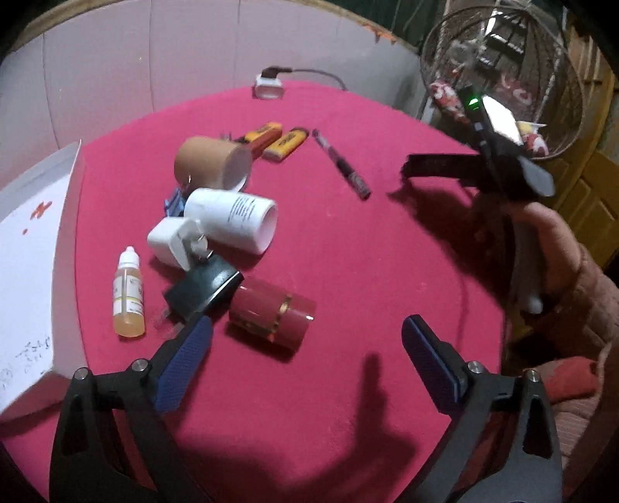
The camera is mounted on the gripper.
How far off is point (161, 259) from whoever took this picture? Answer: 5.5in
How far apart, point to point, are point (160, 338) and point (294, 146)? Answer: 9.5in
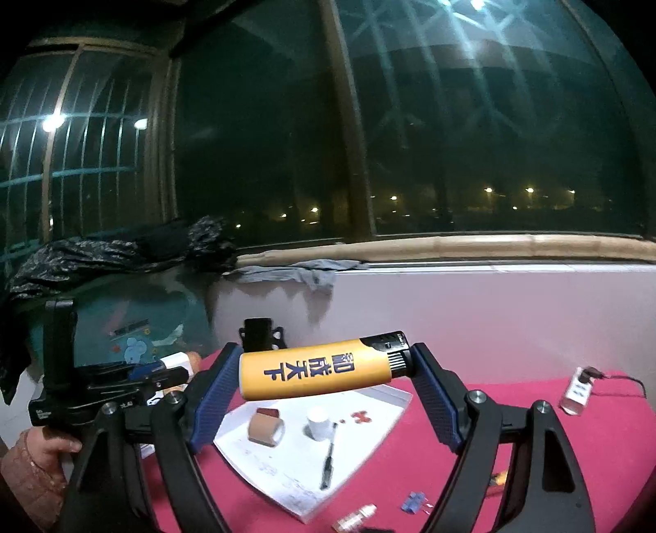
How far off is point (317, 434) from whoever took this picture? Answer: 14.5in
How far apart, point to point, are point (114, 203) and point (380, 66)? Answer: 50.0in
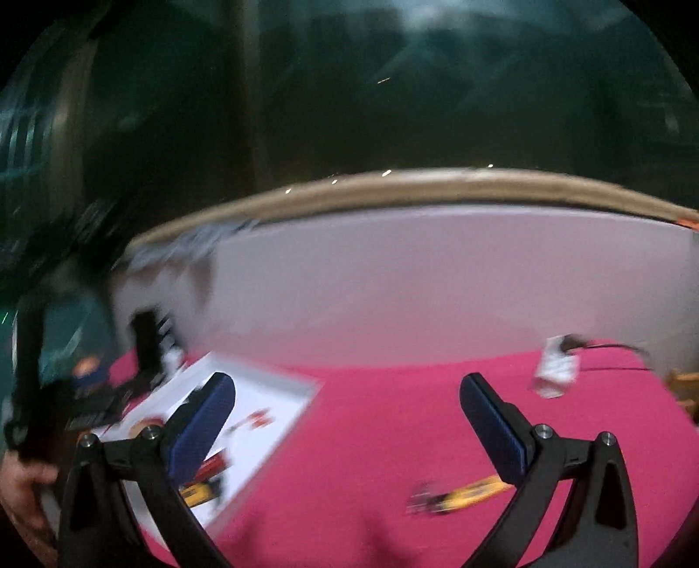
How far off is point (458, 424) from whoever took this picture? Answer: 11.7in
How far apart, point to point, are point (331, 334) and point (240, 501)? Answer: 11.9in
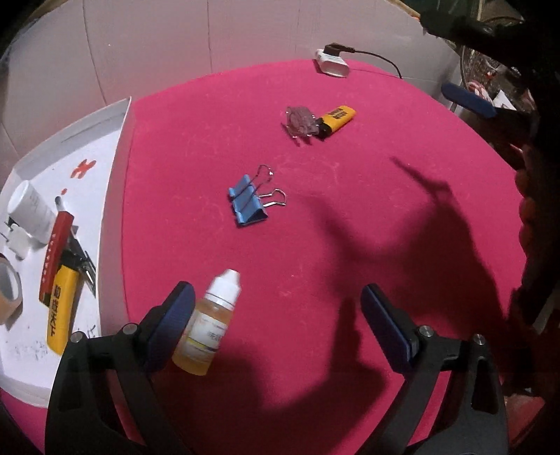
How far off is point (147, 133) from whoever took this picture? Answer: 8.0in
How far apart, point to point, are point (359, 407) and point (178, 313)? Answer: 4.5in
